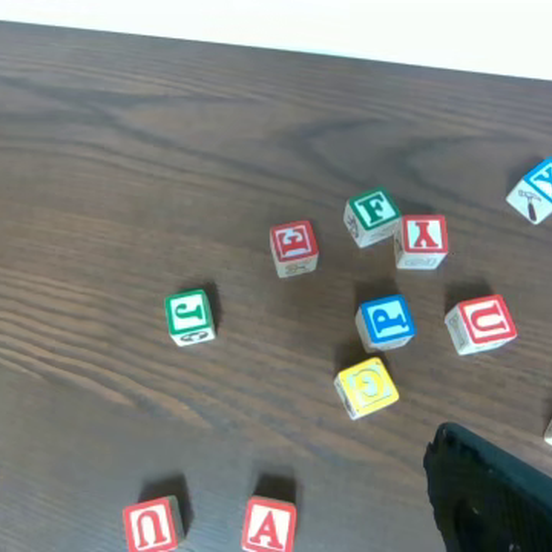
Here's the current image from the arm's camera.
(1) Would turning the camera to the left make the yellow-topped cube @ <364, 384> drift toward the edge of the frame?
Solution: Yes
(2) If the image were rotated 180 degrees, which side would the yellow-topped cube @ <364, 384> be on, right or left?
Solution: Left
